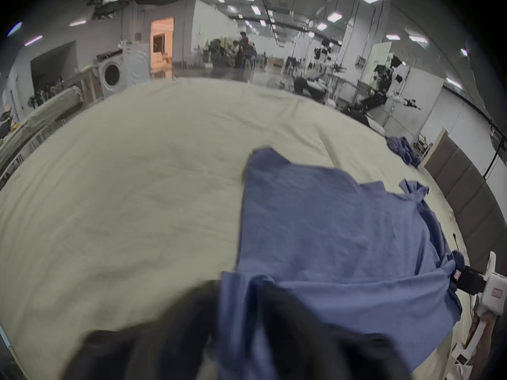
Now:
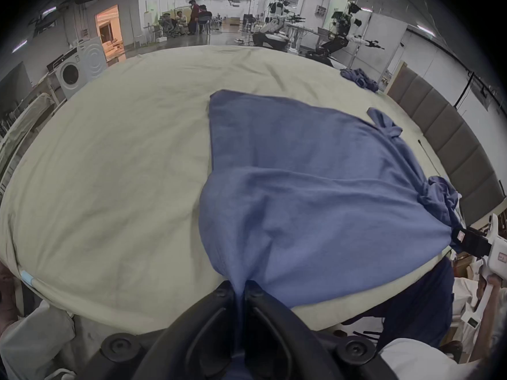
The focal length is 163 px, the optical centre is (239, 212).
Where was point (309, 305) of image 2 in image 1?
out of view
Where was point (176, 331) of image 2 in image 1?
on the gripper
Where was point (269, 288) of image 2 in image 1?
out of view
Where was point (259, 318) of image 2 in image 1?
on the gripper
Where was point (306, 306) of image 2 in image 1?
out of view
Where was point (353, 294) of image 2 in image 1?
out of view
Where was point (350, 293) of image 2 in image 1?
out of view
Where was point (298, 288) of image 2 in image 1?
out of view
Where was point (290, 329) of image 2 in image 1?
on the gripper
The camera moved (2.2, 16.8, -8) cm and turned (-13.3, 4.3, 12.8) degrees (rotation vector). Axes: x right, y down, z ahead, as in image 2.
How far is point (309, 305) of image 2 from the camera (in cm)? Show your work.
Match in image 1: out of view, so can't triangulate
Depth by eye ≈ 14.3 cm
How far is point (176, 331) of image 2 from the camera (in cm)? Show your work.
Match in image 1: it moves with the camera, so can't triangulate
Depth by eye ≈ 6.5 cm
